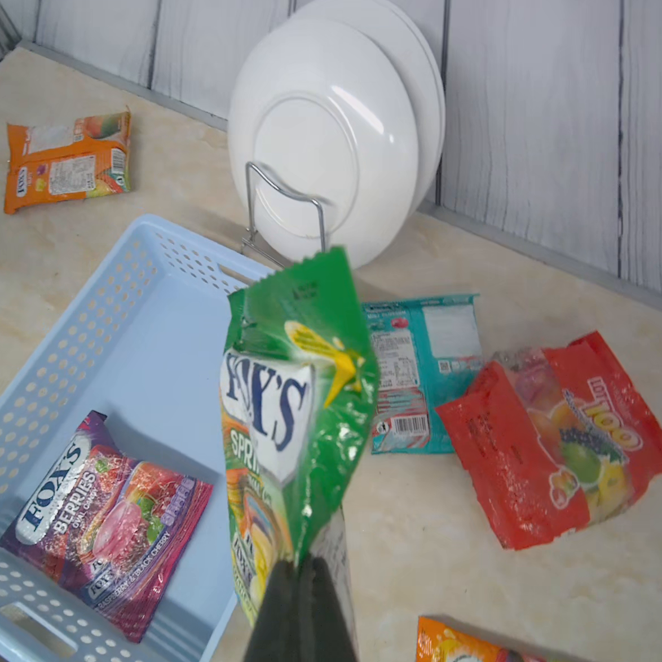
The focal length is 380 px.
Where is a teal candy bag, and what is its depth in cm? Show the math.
Pixel: (426, 339)
Endpoints: (421, 298), (431, 453)
Size in pixels = √((431 - 421)² + (453 - 298)²) = 155 px
Physical size ≈ 15.2 cm
Depth = focal length × physical size / size in pixels = 380 × 15.2 / 155 = 37.3 cm
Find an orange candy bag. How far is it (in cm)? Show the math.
Pixel: (68, 163)
Endpoints: (9, 169), (128, 154)
Size in pixels = √((128 - 9)² + (169 - 154)²) = 120 px
Physical size ≈ 15.8 cm
Depth = focal length × physical size / size in pixels = 380 × 15.8 / 120 = 50.0 cm
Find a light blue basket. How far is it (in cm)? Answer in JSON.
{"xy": [128, 355], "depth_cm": 41.3}
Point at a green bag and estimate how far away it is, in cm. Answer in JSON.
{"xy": [298, 369], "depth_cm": 9.6}
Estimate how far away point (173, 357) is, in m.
0.411
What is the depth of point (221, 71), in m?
0.494
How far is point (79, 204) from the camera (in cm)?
49.0
